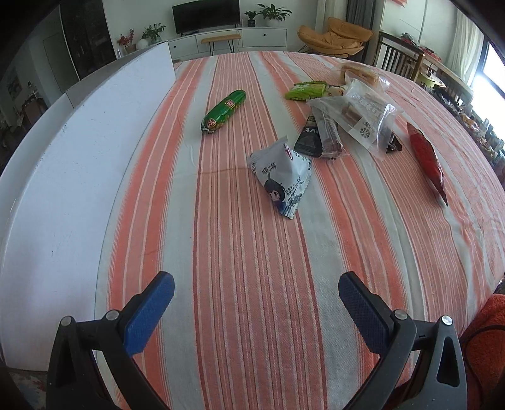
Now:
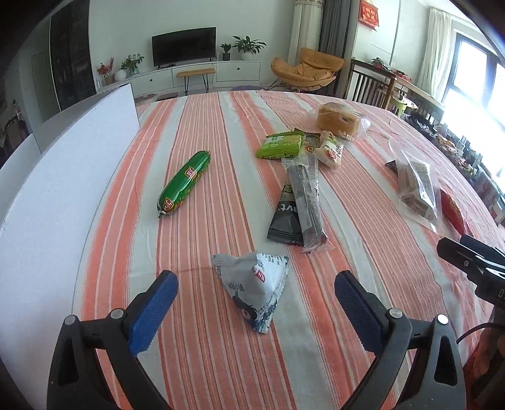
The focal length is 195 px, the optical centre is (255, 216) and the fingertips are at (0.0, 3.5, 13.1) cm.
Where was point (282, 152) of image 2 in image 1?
[307, 95]
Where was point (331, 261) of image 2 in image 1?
[347, 172]
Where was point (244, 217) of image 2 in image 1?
[274, 134]
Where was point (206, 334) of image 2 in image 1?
[239, 216]
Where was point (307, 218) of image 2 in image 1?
[326, 133]
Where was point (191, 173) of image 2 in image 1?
[230, 104]
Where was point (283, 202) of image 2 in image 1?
[307, 127]
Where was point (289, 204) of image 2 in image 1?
[312, 128]
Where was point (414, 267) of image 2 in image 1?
[424, 198]
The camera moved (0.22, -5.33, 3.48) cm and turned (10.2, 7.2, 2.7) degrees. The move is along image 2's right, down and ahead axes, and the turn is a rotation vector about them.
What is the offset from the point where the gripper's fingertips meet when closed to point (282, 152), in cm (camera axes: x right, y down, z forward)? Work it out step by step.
In image 1: (307, 95)
Lens distortion: too large to triangulate
Estimated depth ≈ 22.9 cm
Right of the camera ≈ 3.4 cm
Down from the camera ≈ -7.9 cm
From the fingertips = (right, down, depth) - fingertips = (3.4, -7.9, 22.9) - (0.0, 3.5, 13.1) = (3.4, -11.4, 9.8) cm
If I closed now, would that point be between the fingertips? no
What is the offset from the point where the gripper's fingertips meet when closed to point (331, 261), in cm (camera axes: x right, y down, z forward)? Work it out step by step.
In image 1: (347, 172)
Lens distortion: too large to triangulate
Estimated depth ≈ 15.5 cm
Right of the camera ≈ 6.6 cm
Down from the camera ≈ 3.8 cm
From the fingertips = (right, down, depth) - fingertips = (6.6, 3.8, 15.5) - (0.0, 3.5, 13.1) = (6.6, 0.3, 2.4) cm
If I closed now, would that point be between the fingertips? no
